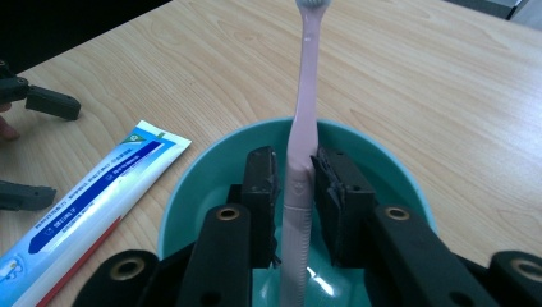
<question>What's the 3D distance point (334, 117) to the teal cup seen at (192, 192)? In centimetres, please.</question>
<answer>16.5</answer>
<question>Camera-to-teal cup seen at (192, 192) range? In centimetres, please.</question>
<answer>10.7</answer>
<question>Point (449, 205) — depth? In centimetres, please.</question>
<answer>18.6</answer>
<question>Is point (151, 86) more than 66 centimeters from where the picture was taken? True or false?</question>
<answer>false</answer>
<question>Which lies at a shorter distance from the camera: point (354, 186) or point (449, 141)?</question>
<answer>point (354, 186)</answer>
